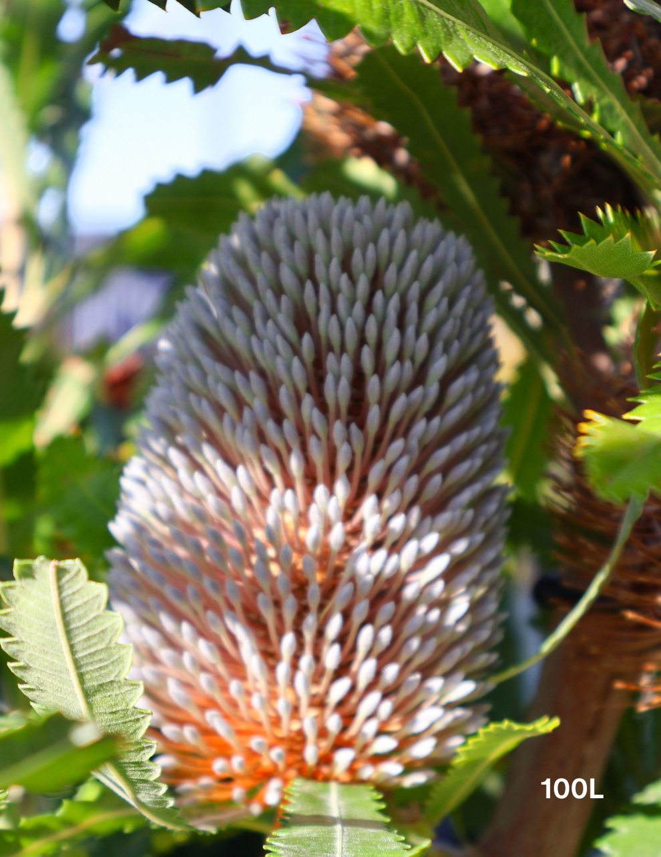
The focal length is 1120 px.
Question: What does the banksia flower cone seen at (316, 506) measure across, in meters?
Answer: 0.080

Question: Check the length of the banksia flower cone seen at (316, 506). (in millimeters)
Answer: 127

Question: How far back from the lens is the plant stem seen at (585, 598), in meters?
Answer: 0.231

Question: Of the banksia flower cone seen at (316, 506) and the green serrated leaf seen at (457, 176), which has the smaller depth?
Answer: banksia flower cone

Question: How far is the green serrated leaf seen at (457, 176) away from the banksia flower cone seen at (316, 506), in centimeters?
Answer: 9.5

